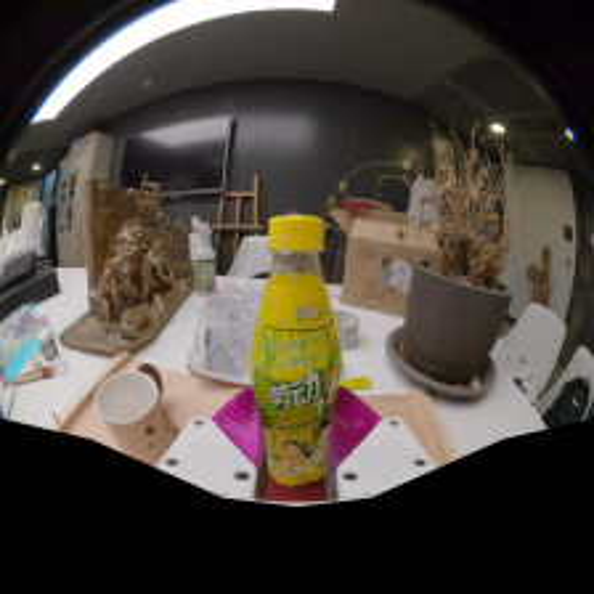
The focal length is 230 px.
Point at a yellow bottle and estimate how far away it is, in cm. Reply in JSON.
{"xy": [295, 361], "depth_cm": 10.8}
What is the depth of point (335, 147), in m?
2.04
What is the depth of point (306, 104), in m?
1.86
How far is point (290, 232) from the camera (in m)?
0.11
